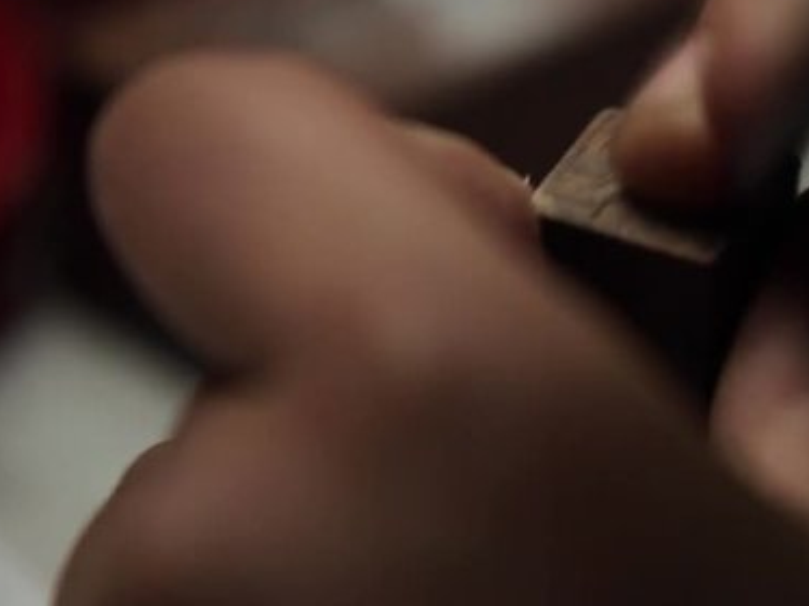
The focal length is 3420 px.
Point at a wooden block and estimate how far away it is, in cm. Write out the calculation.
Location: (658, 254)
Endpoints: (548, 174), (740, 314)
Size in pixels = √((740 − 548)² + (314 − 174)²) = 238 px
Actual size ≈ 2.5 cm
Distance from the camera = focal length × actual size / size in pixels = 3420 × 2.5 / 238 = 35.9 cm
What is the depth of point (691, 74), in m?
0.365
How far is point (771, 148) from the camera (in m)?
0.361
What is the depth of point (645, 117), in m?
0.360
